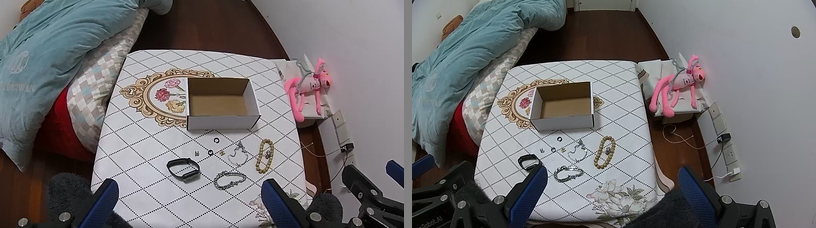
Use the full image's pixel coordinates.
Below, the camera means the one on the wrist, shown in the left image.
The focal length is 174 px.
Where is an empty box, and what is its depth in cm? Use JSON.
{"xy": [222, 103], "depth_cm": 48.3}
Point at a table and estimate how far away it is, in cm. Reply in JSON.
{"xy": [159, 208], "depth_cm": 35.5}
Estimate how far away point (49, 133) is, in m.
0.481
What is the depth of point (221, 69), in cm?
55.1
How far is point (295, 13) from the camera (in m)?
0.914
